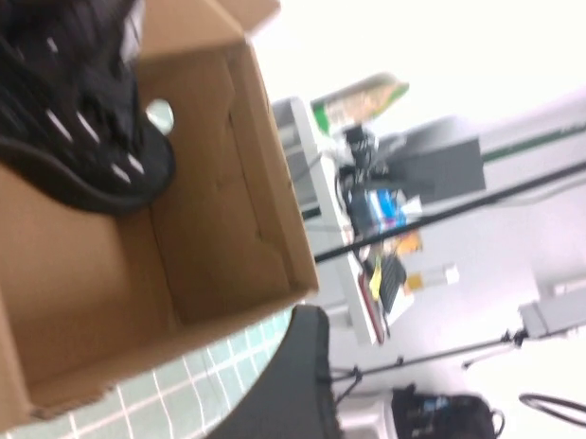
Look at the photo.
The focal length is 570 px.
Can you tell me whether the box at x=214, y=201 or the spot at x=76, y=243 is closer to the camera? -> the spot at x=76, y=243
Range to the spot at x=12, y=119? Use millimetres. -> 263 mm
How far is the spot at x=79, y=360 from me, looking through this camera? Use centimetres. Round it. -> 33 cm
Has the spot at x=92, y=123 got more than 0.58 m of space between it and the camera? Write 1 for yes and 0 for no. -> 0
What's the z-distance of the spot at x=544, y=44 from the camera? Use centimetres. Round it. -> 135 cm
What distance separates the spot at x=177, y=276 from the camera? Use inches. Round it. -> 17 in
